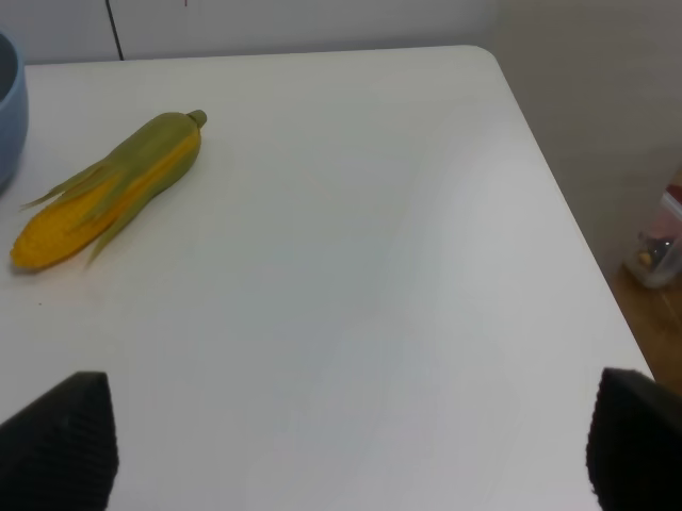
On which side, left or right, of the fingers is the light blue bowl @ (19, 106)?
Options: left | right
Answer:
left
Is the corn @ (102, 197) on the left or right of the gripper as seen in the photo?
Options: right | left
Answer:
left
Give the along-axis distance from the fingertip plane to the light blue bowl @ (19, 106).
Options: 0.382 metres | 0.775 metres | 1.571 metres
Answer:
0.382 metres
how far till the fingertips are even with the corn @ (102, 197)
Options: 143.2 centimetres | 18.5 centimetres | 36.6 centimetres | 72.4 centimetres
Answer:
36.6 centimetres
